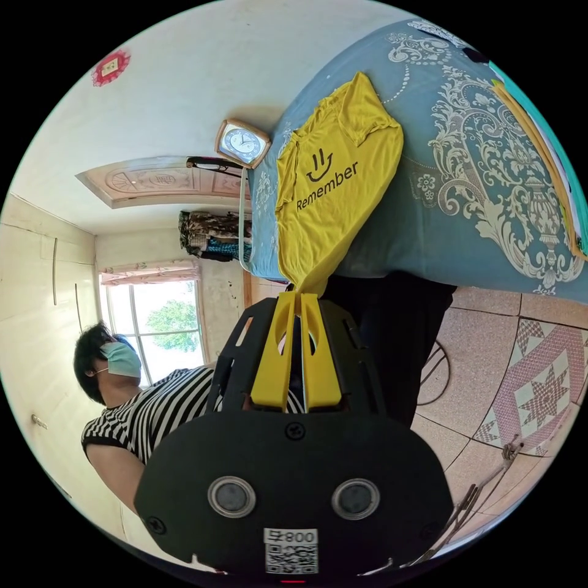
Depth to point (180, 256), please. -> 3.03 m.
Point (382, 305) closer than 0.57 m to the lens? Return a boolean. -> True
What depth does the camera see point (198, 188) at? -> 1.83 m.
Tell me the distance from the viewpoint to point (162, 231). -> 2.74 m.
